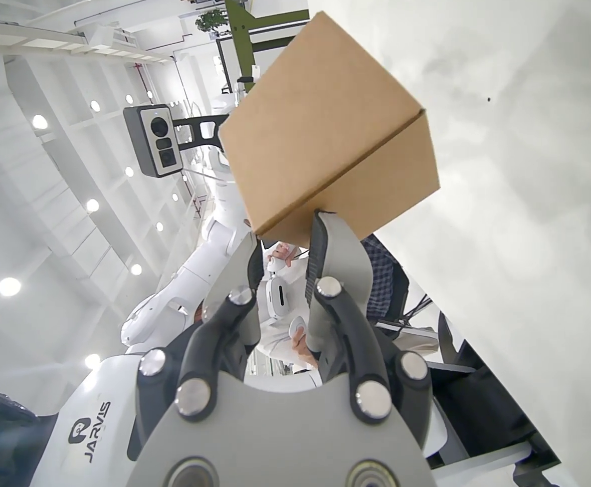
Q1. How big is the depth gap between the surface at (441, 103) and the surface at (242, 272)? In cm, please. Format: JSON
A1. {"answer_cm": 12.0}

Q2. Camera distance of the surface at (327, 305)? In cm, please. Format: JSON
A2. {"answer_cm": 8.2}

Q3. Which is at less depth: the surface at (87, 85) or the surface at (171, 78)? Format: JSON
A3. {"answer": "surface at (87, 85)"}

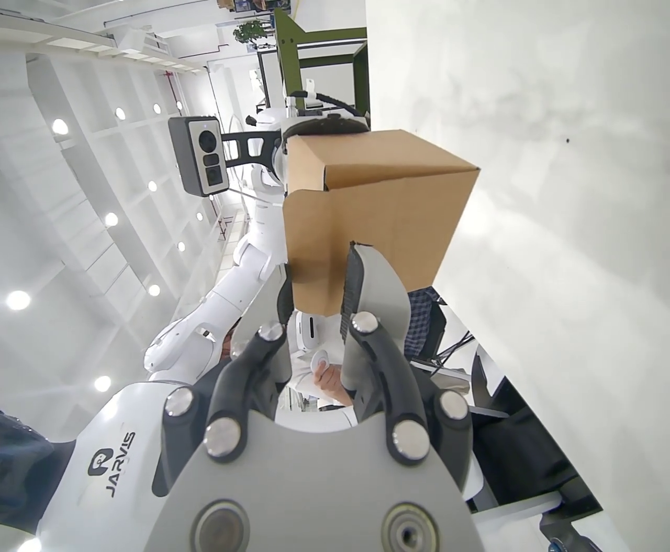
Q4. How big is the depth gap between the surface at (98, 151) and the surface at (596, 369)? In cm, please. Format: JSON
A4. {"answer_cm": 324.2}

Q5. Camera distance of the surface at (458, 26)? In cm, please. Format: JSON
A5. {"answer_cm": 25.5}

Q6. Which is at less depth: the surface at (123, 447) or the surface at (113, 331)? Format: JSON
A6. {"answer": "surface at (123, 447)"}

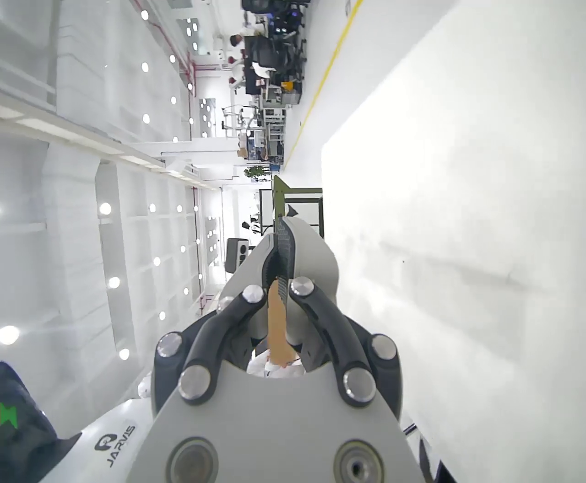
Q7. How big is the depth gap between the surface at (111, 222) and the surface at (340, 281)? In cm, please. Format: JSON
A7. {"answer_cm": 331.3}

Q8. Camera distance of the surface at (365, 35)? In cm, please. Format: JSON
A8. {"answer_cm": 160.9}

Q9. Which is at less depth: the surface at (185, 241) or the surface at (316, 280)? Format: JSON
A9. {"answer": "surface at (316, 280)"}

